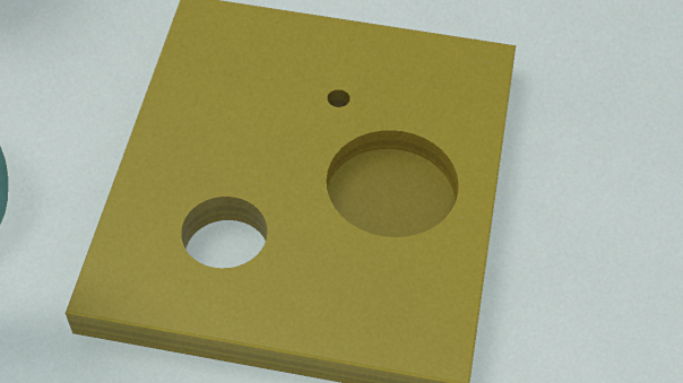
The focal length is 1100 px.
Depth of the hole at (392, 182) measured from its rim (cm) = 0.8
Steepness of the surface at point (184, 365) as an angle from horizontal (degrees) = 0
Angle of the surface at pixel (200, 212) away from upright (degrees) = 0
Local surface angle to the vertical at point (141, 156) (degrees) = 90
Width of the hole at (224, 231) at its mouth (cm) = 2.1
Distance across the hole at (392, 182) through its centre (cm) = 3.3
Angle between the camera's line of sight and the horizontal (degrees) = 54
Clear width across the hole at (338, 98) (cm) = 0.6
